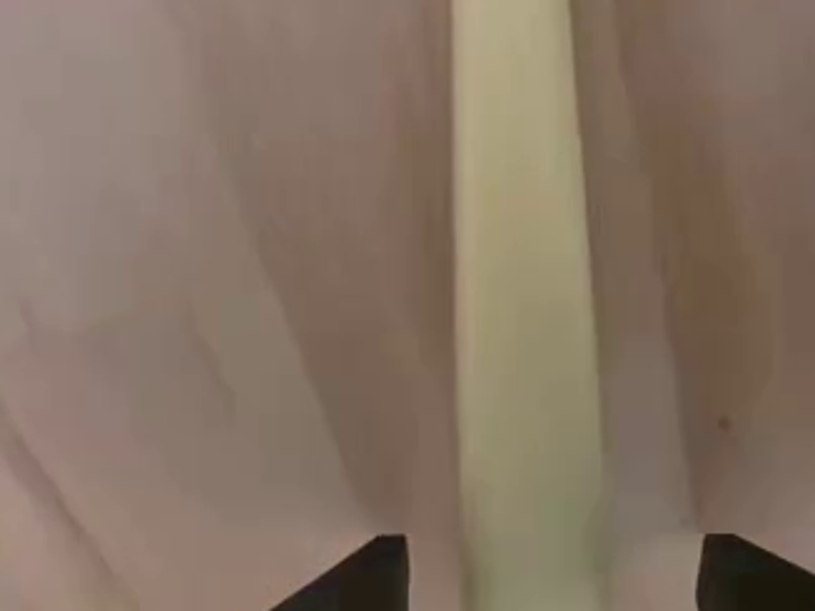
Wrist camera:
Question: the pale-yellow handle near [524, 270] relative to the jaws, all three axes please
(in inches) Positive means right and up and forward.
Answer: -0.3, +1.6, -0.2

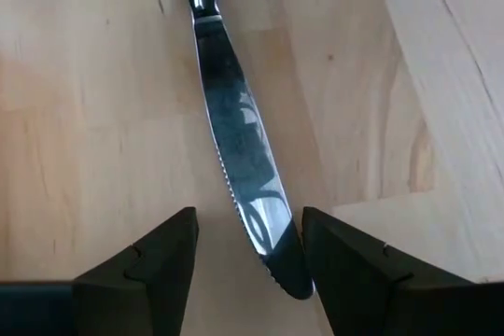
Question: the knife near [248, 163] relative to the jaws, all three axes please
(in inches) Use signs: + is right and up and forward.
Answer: +0.0, +0.8, +0.2

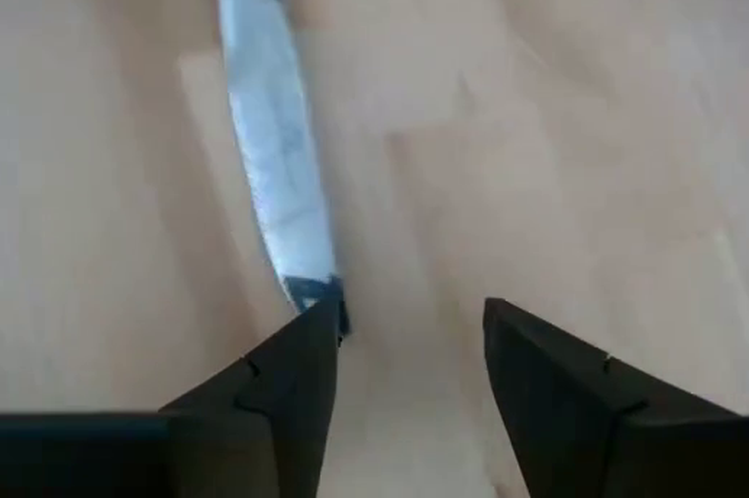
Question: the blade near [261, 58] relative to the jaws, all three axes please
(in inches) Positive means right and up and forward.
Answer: -1.5, +2.3, +1.3

